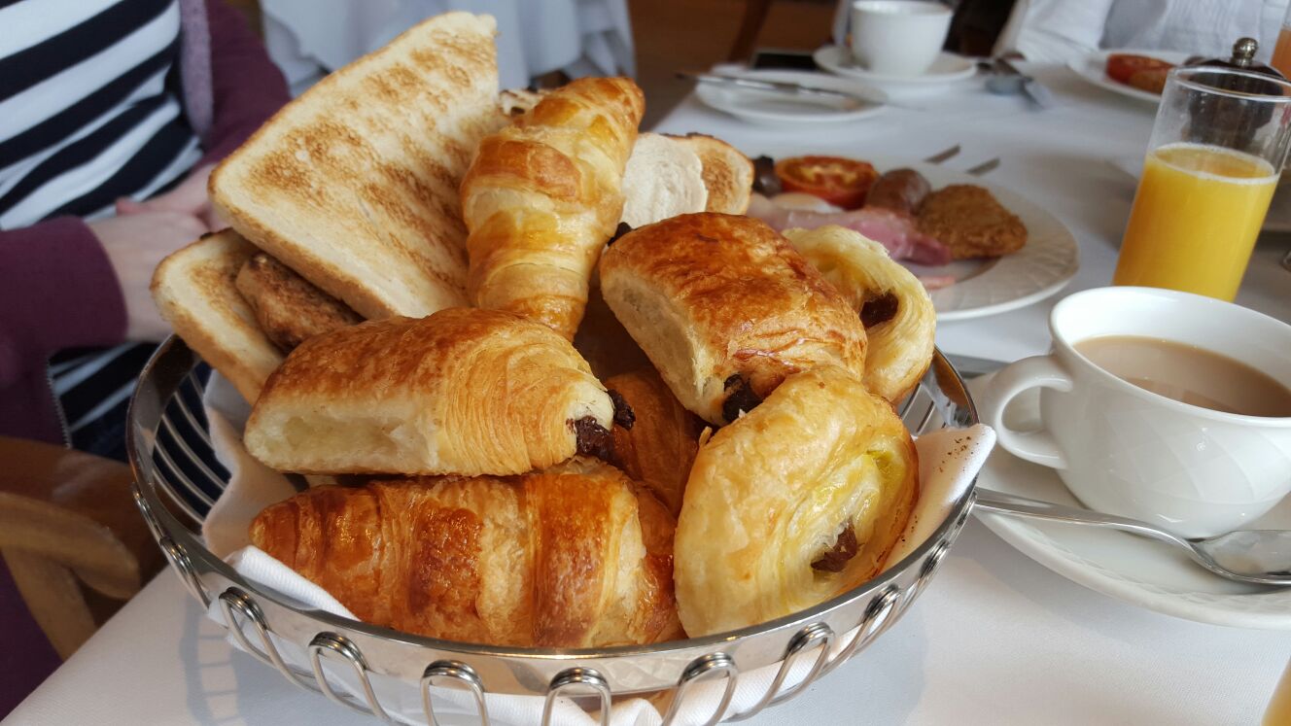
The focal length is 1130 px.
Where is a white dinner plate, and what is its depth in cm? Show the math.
Location: (998, 271)
Endpoints: (745, 150), (1063, 287)
Apparent span = sqrt((1063 - 745)^2 + (287 - 150)^2) = 346 px
Actual span ≈ 17.4 cm
Distance = focal length * actual span / apparent span = 1130 * 17.4 / 346 = 56.8 cm
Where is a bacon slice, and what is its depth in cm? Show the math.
Location: (860, 223)
Endpoints: (749, 204), (948, 248)
Apparent span = sqrt((948 - 749)^2 + (248 - 204)^2) = 204 px
Actual span ≈ 10.6 cm
Distance = focal length * actual span / apparent span = 1130 * 10.6 / 204 = 58.7 cm
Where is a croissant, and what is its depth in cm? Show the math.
Location: (487, 557)
Endpoints: (251, 537), (669, 569)
Apparent span = sqrt((669 - 251)^2 + (569 - 537)^2) = 419 px
Actual span ≈ 12.0 cm
Distance = focal length * actual span / apparent span = 1130 * 12.0 / 419 = 32.4 cm
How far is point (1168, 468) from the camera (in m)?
0.375
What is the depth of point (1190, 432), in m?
0.369
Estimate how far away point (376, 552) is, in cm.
32.1
